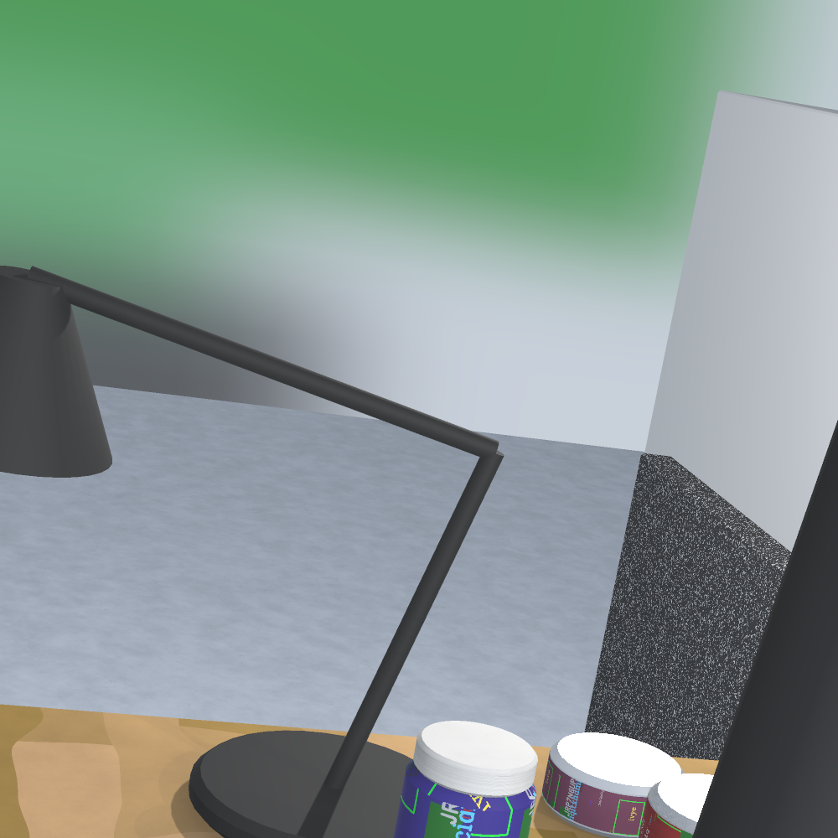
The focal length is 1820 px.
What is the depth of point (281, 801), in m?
1.012
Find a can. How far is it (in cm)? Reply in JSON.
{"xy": [603, 782], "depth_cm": 107.6}
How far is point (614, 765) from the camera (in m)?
1.101
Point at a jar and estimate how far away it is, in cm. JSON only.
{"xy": [468, 783], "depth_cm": 88.1}
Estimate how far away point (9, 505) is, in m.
4.077
